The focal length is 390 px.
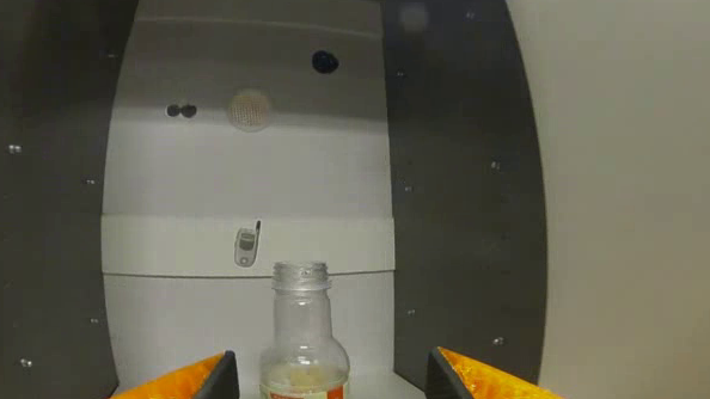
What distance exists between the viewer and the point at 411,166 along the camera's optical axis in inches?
16.38

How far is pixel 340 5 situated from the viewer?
483mm

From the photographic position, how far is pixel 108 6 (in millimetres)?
299

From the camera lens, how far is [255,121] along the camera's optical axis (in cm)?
43.2

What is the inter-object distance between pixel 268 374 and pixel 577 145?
25.1 cm

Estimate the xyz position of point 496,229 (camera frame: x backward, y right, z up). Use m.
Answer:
(-0.275, 0.107, -0.027)

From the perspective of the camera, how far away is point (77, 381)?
23.9 centimetres

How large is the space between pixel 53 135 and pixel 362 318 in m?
0.40

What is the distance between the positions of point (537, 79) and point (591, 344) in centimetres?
19.2

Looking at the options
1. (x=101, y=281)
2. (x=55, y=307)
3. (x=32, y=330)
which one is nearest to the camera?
(x=32, y=330)

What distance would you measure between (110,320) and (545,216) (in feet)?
1.48

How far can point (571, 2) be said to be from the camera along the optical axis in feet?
0.59

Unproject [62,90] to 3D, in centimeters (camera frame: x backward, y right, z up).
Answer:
(-24.2, -24.7, 10.3)

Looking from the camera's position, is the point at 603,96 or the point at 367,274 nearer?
the point at 603,96

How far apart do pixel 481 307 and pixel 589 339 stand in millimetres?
117

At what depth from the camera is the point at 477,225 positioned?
30.0cm

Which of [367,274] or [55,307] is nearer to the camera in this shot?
[55,307]

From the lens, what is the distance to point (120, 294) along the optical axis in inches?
14.35

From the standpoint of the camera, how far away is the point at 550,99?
21.2 cm

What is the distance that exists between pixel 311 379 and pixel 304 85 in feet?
1.24

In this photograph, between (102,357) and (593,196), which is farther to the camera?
(102,357)

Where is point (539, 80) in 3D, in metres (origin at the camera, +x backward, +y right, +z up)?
(-0.220, 0.122, 0.088)

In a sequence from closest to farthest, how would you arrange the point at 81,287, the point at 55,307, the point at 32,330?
the point at 32,330
the point at 55,307
the point at 81,287
